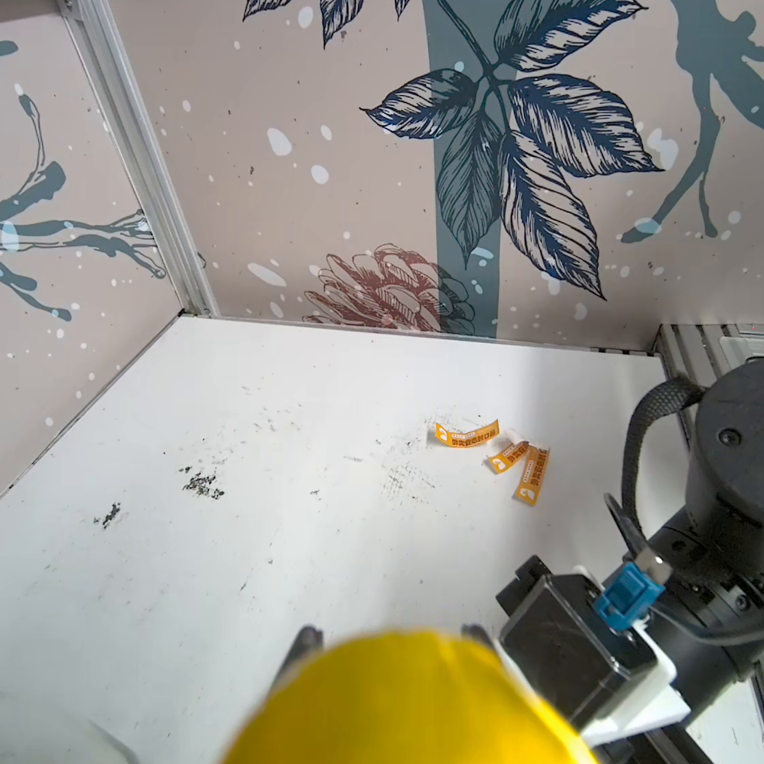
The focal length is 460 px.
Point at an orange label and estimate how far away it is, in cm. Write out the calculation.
Position in the image: (537, 459)
Endpoints: (524, 502), (541, 448)
Apparent span = √((541 - 524)² + (502 - 448)²) = 57 px
Physical span ≈ 5.9 cm
Depth = focal length · physical span / apparent span = 460 · 5.9 / 57 = 47.6 cm
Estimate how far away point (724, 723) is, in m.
0.311
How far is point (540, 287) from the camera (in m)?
0.634
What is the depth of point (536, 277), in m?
0.625
